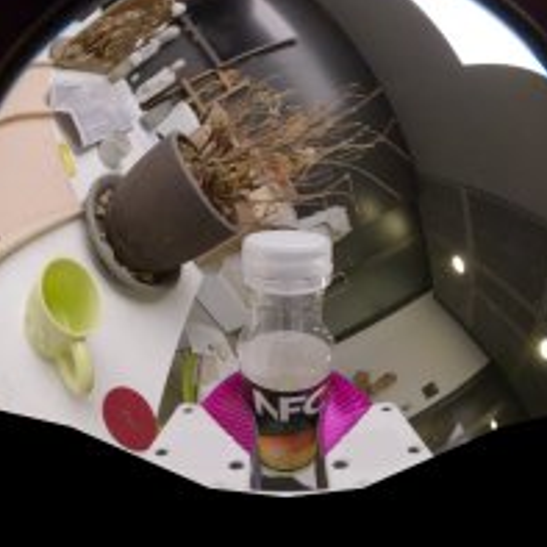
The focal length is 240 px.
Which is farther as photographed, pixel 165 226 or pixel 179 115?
pixel 179 115

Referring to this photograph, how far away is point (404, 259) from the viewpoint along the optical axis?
321.0 cm

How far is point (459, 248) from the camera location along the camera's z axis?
2247 millimetres

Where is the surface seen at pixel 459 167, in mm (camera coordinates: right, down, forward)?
(1696, -992, 1565)

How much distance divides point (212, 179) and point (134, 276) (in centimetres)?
21.4

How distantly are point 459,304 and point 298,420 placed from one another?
379.9 cm

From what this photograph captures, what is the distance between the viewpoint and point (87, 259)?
11.54 inches

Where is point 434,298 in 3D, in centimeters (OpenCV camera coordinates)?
(271.2, 41.8, 343.4)

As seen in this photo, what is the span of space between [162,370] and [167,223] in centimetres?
23.3

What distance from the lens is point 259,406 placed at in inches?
3.91

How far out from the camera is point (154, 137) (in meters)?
0.76

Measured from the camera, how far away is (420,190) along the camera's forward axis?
253.8 cm

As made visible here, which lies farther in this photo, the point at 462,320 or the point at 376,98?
the point at 462,320

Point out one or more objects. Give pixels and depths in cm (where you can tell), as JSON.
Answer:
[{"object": "bottle", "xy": [287, 342], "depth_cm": 9.2}, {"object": "large pale ceiling panel", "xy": [453, 6]}, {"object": "table", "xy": [154, 340], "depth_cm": 36.8}]

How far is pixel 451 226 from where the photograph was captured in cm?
222.3

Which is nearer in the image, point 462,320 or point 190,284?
point 190,284

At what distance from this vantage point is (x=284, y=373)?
0.302ft

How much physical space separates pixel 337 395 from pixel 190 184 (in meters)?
0.30
